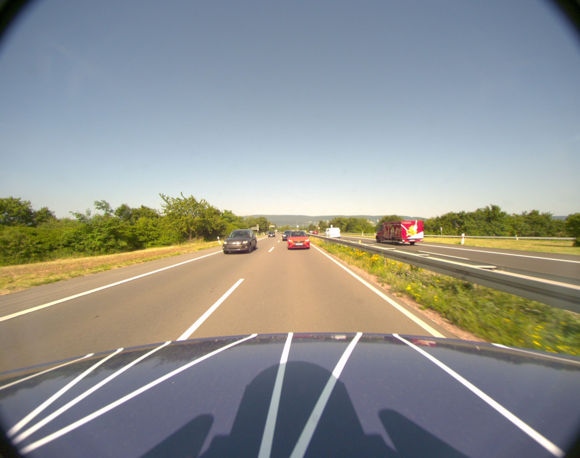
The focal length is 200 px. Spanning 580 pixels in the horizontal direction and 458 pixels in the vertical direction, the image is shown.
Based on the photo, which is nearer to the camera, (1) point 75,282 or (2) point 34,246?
(1) point 75,282

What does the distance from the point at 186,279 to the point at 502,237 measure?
221 feet

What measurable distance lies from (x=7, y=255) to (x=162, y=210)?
14447mm

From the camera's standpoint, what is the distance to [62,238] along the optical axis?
24.0 metres

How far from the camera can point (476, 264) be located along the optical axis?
9.59 metres

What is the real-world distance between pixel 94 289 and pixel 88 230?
2579 centimetres

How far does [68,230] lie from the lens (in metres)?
25.9

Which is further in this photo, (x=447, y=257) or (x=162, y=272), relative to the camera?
(x=447, y=257)

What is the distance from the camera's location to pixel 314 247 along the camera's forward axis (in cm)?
1845

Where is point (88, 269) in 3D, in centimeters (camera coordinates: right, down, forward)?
(-1098, 208, 1105)

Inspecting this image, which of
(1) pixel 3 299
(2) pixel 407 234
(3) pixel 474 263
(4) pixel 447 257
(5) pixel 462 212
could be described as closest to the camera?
(1) pixel 3 299

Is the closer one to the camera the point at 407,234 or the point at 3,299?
the point at 3,299

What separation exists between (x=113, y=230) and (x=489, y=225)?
77.3 meters

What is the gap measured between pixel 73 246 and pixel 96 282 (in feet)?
85.0

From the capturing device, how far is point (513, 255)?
11.9 meters

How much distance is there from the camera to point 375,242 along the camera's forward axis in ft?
80.8

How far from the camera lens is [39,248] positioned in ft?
74.2

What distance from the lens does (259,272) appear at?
319 inches

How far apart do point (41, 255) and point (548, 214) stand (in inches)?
3534

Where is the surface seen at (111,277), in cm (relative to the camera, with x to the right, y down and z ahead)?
(-716, 185, 812)

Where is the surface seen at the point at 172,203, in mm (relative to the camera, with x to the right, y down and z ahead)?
(-19023, -4405, 32766)

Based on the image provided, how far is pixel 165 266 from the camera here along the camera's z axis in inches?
408

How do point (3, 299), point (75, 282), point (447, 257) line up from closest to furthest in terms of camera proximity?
1. point (3, 299)
2. point (75, 282)
3. point (447, 257)
